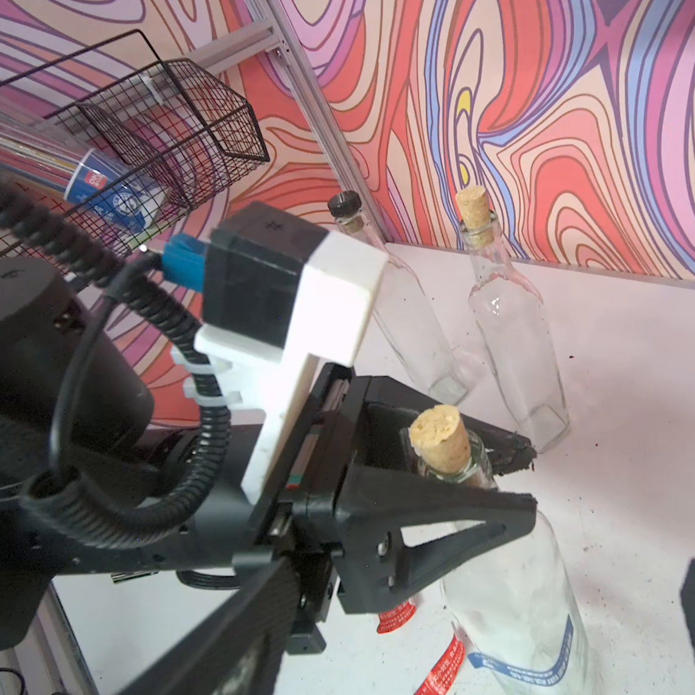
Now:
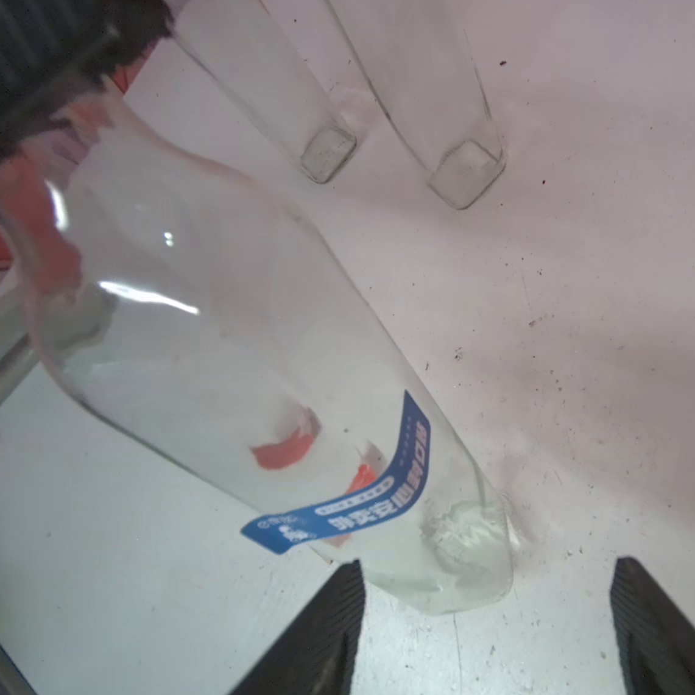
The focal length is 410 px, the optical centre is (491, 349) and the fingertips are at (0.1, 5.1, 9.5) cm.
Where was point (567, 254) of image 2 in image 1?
[612, 500]
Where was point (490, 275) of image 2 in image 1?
[556, 506]
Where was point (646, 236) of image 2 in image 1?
[667, 497]
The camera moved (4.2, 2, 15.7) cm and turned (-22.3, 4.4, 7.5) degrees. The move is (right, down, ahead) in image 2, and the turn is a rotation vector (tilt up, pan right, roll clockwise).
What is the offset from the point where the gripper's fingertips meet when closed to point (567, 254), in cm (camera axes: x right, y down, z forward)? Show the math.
Match in image 1: (612, 500)
Lens distortion: small, but non-square pixels can throw off triangulation
Depth: about 28.1 cm
Right of the camera: about 5.2 cm
Down from the camera: about -6.1 cm
From the fingertips = (right, down, depth) - fingertips = (5.2, -6.1, 28.1) - (0.1, 5.1, 9.5) = (5.1, -11.2, 18.6) cm
If I closed now, would that point be between the fingertips? no
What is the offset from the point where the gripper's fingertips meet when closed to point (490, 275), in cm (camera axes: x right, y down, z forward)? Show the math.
Match in image 1: (556, 506)
Lens distortion: small, but non-square pixels can throw off triangulation
Depth: about 29.2 cm
Right of the camera: about -0.1 cm
Down from the camera: about -4.9 cm
From the fingertips = (right, down, depth) - fingertips = (-0.1, -4.9, 29.2) - (0.1, 5.1, 9.5) = (-0.2, -10.0, 19.7) cm
If I closed now, would that point be between the fingertips? no
